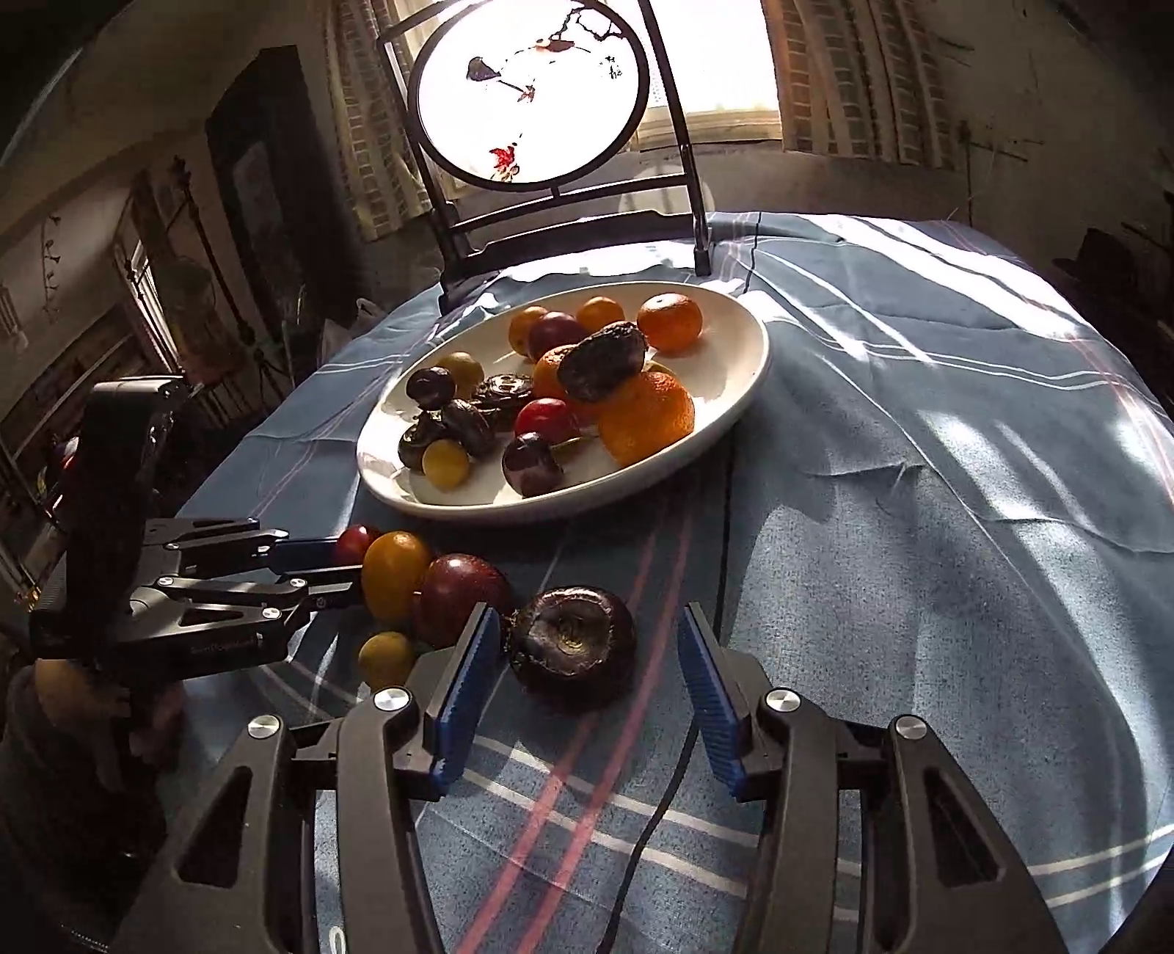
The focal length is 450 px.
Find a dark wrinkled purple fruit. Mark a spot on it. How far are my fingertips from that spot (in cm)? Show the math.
Where the fingertips would meet: at (594, 624), depth ≈ 12.9 cm
Dark wrinkled purple fruit: at (605, 359), depth ≈ 19.5 cm
Forward = object depth - fingertip depth = 19.5 - 12.9 = 6.6 cm
Right of the fingertips ≈ 0.6 cm
Down from the fingertips ≈ -9.9 cm
Distance = √(forward² + right² + down²) = √(6.6² + 0.6² + (-9.9)²) = 11.9 cm
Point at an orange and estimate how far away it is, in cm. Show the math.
Position in the image: (650, 412)
Edges: (601, 439), (687, 391)
Size in pixels = √((687 - 601)² + (439 - 391)²) = 98 px
Real size ≈ 4.4 cm
Depth = focal length · real size / size in pixels = 450 · 4.4 / 98 = 20.2 cm
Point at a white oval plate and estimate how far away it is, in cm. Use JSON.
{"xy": [723, 369], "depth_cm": 25.2}
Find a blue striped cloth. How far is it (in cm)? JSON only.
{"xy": [952, 468], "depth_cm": 16.6}
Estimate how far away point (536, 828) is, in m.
0.110
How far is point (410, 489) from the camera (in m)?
0.238
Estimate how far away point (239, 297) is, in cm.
147.9
